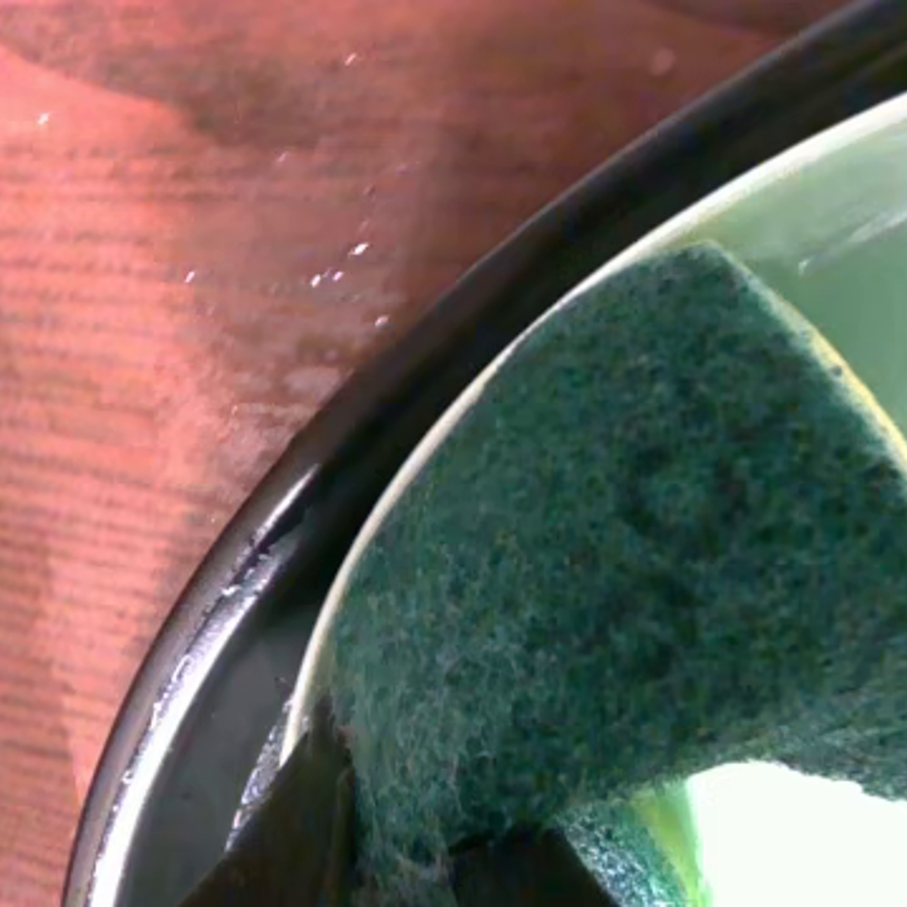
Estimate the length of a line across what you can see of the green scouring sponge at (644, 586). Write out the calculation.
Actual span ≈ 4.4 cm
Edges: (597, 283), (674, 778)
Apparent span = √((674 − 597)² + (778 − 283)²) = 501 px
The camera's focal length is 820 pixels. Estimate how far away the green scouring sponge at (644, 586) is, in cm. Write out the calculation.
Depth = focal length × actual span / apparent span = 820 × 4.4 / 501 = 7.2 cm
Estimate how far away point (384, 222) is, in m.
0.098
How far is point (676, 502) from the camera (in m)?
0.070
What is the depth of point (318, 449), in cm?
8.6
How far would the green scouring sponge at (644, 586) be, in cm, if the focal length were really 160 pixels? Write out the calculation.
Depth = focal length × actual span / apparent span = 160 × 4.4 / 501 = 1.4 cm
